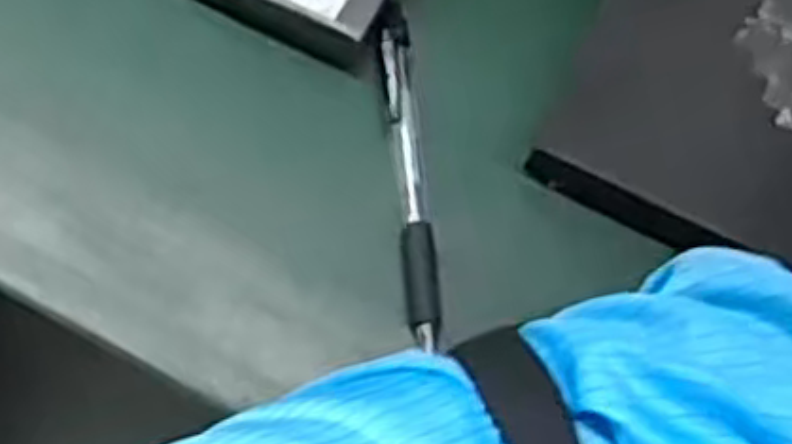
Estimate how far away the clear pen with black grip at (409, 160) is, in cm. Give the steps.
Edge pixels: (389, 12), (429, 352)
Actual size ≈ 12.7 cm
Size in the image = sqrt((429 - 389)^2 + (352 - 12)^2) = 342 px
Focal length ≈ 1210 px
Depth = focal length * actual size / size in the image = 1210 * 12.7 / 342 = 44.9 cm
